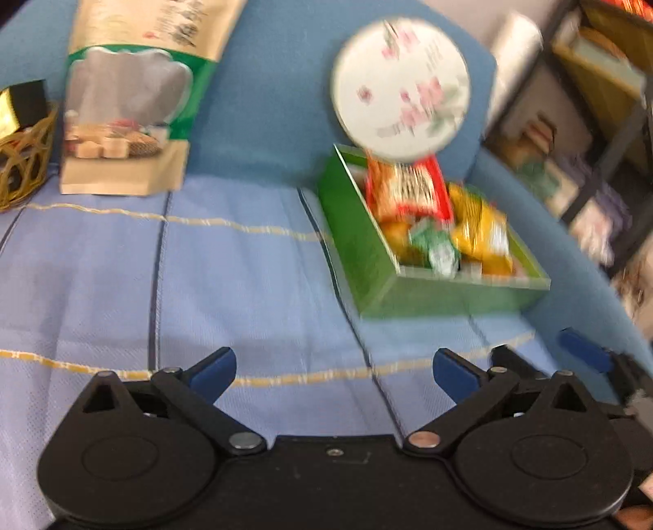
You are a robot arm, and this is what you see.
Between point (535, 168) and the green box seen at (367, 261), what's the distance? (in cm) about 52.7 cm
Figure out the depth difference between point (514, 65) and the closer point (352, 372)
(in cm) about 17.0 cm
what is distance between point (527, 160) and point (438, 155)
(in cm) about 25.0 cm
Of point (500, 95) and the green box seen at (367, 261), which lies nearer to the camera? the green box seen at (367, 261)
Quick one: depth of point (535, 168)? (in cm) about 52.1 cm
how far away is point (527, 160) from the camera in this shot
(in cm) about 50.4 cm
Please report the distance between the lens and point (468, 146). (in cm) about 44.7 cm
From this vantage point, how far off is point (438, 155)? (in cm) about 43.4 cm
